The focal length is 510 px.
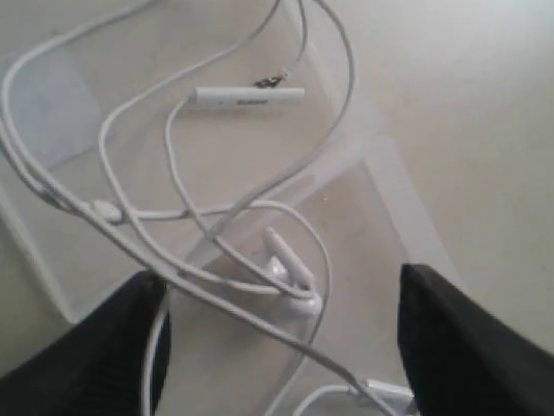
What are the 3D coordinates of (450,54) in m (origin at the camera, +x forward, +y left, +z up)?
(0.202, -0.070, 0.062)

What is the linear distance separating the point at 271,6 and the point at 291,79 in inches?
0.98

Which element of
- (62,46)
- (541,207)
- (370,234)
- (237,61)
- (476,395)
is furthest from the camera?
(541,207)

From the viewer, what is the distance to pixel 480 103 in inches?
8.23

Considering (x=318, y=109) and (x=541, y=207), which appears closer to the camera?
(x=318, y=109)

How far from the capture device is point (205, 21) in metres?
0.16

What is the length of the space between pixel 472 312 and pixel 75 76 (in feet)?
0.38

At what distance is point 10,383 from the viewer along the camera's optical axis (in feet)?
0.25

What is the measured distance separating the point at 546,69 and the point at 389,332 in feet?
0.46

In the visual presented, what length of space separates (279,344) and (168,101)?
0.08 metres

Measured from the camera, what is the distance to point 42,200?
5.37 inches

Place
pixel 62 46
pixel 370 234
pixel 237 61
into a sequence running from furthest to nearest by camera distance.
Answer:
pixel 370 234 > pixel 237 61 > pixel 62 46

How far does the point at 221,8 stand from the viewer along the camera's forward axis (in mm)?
159

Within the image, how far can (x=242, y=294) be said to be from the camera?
161mm

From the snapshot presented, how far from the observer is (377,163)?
0.18 metres

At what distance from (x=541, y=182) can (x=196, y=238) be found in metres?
0.16

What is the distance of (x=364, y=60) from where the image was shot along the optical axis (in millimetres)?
184

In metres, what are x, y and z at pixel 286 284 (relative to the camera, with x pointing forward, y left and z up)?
(0.167, -0.003, -0.024)

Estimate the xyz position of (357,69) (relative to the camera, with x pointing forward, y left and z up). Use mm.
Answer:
(182, -29, 50)

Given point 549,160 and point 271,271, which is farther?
point 549,160

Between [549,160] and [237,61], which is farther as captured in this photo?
[549,160]

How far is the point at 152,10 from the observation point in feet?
0.49

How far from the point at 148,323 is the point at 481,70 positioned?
0.567 feet
